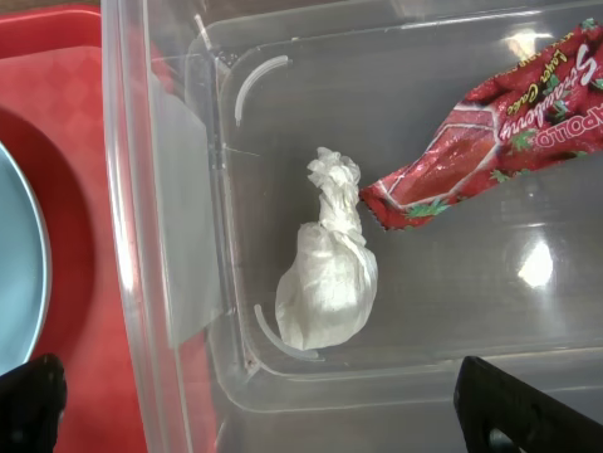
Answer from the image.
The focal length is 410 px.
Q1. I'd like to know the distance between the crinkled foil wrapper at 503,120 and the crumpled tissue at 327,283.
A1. Roughly 11.0cm in a straight line.

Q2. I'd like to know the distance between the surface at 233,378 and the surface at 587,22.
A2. Roughly 23.5cm in a straight line.

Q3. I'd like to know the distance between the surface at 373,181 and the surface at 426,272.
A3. Roughly 5.1cm in a straight line.

